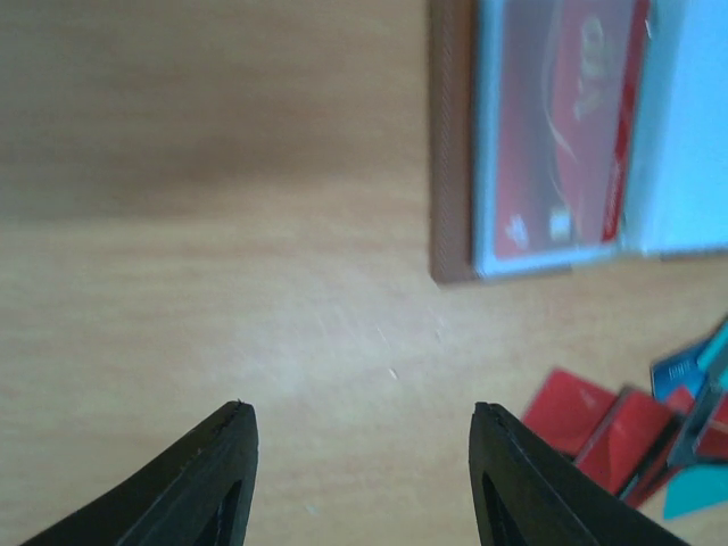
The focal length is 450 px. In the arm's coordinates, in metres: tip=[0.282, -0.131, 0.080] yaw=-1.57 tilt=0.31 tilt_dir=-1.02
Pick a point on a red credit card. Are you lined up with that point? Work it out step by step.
Red credit card: at (570, 406)
Spot straight below the gripper: (312, 306)
Gap right in the picture: about 0.120 m
Gap up in the picture: about -0.061 m
Picture right, in the arm's axes = (cos(yaw), sin(yaw)) = (cos(-1.57), sin(-1.57)) = (0.001, -1.000)
Picture up, in the arm's axes = (-sin(yaw), cos(yaw)) = (1.000, 0.001)
Move = gap right * picture right + gap up * picture up = 0.120 * (0.001, -1.000) + (-0.061) * (1.000, 0.001) = (-0.061, -0.120) m
Goal = tip + move = (0.282, -0.131) + (-0.061, -0.120) = (0.221, -0.251) m
Distance to move = sqrt((-0.061)^2 + (-0.120)^2) = 0.135 m
Lined up (within 0.02 m)? 0.135 >= 0.02, so no
